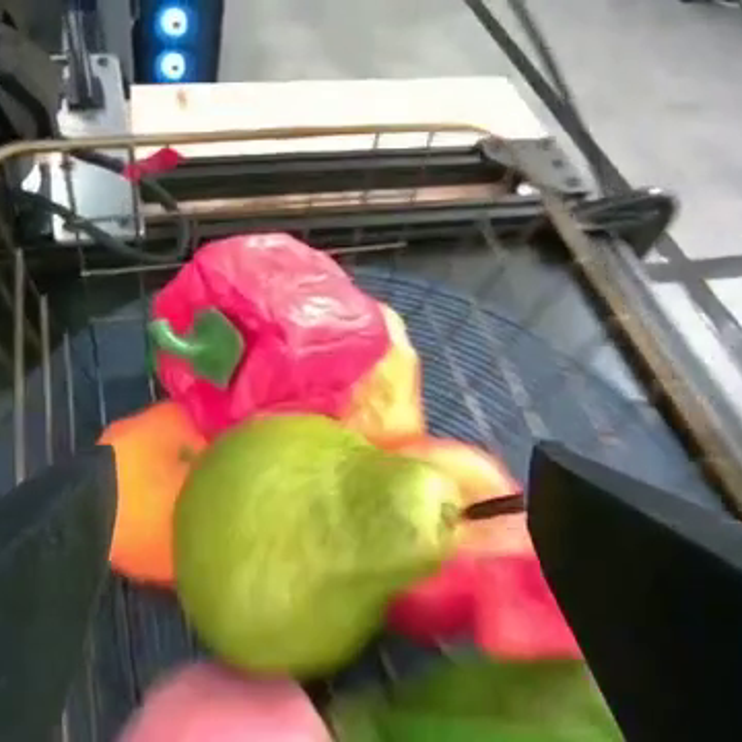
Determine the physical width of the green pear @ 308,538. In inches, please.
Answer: 2.5
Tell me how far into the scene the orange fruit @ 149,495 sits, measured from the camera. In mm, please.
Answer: 221
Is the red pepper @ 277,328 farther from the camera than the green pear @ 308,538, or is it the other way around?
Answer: red pepper
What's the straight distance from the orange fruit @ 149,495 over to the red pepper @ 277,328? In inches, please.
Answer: 2.9
